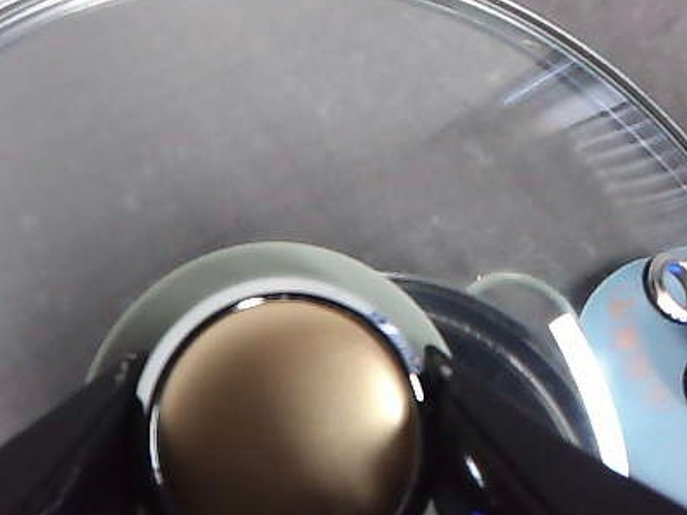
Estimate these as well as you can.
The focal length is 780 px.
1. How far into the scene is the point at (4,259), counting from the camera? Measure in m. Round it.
0.54 m.
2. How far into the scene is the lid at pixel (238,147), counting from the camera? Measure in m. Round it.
0.59 m.
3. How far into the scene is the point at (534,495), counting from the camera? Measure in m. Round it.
0.09 m.
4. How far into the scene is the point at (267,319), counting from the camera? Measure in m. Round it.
0.11 m.
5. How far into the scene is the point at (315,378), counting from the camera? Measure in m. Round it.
0.11 m.
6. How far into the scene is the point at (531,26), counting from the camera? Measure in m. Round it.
0.19 m.
